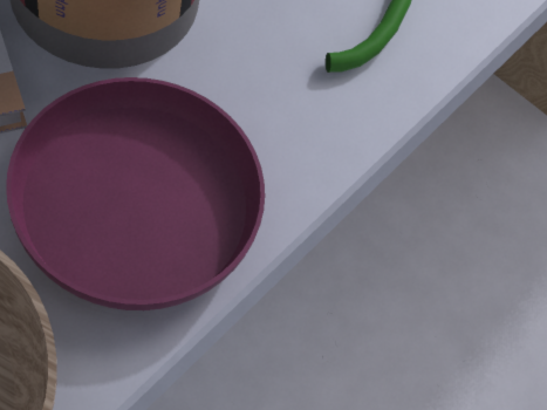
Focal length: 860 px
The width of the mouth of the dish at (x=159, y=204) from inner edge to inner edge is 0.074 metres.
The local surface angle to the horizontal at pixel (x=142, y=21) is 90°.
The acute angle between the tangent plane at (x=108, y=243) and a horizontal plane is 0°.
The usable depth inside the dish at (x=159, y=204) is 0.011 metres.
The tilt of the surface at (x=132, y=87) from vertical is 6°.
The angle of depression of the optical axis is 60°.
